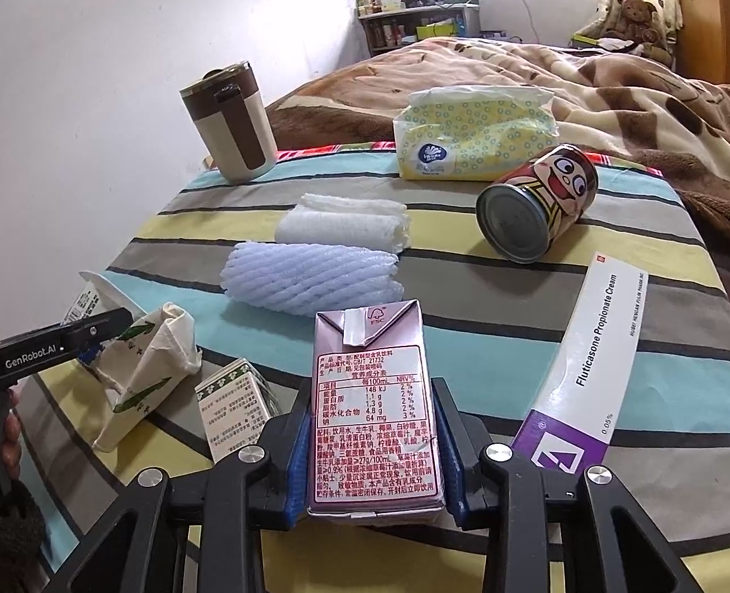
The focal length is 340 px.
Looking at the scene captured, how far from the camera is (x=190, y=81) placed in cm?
100.4

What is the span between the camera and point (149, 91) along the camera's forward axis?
0.876 m

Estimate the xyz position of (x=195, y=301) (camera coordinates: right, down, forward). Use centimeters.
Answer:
(-12.6, 0.3, 23.4)

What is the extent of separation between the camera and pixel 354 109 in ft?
1.706

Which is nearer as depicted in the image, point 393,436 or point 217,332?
point 393,436

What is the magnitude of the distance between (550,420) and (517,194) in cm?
11.6

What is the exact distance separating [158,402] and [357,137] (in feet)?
1.432

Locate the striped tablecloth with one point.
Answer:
(676,389)

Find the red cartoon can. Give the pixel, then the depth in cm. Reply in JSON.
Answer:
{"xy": [540, 202], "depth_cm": 15.9}

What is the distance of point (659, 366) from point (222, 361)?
239mm

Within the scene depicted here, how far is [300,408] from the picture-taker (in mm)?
97

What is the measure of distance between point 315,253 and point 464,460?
135 mm

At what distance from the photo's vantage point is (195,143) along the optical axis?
1.127 metres

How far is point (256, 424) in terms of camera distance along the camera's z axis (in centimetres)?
12.2

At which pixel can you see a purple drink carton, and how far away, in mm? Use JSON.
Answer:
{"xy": [372, 408], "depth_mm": 93}

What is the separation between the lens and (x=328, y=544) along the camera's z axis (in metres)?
0.111

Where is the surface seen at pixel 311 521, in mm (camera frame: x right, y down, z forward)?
(-23, 92, 119)

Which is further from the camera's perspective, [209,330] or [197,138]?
[197,138]

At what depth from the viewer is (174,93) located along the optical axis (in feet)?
3.165
